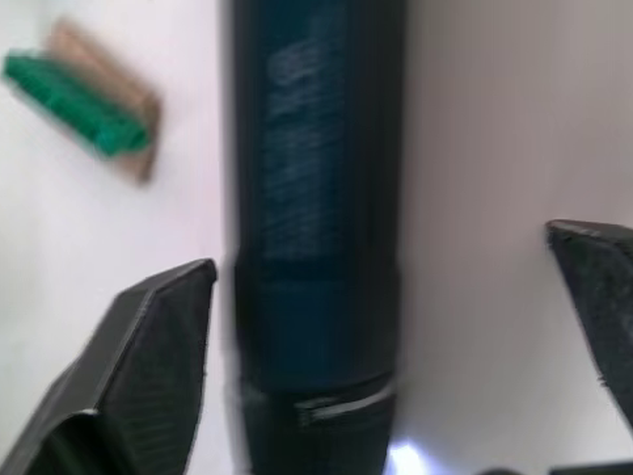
Operator: Distance of the point at (x=81, y=126) from the lens?
(A) 139mm
(B) 1400mm
(C) 301mm
(D) 649mm
Robot: A
Operator: Farther one, the point at (x=105, y=471) or the point at (x=278, y=255)?
(A) the point at (x=278, y=255)
(B) the point at (x=105, y=471)
Robot: A
Operator: Quick one: depth of the point at (x=235, y=36)?
(A) 161mm
(B) 84mm
Robot: B
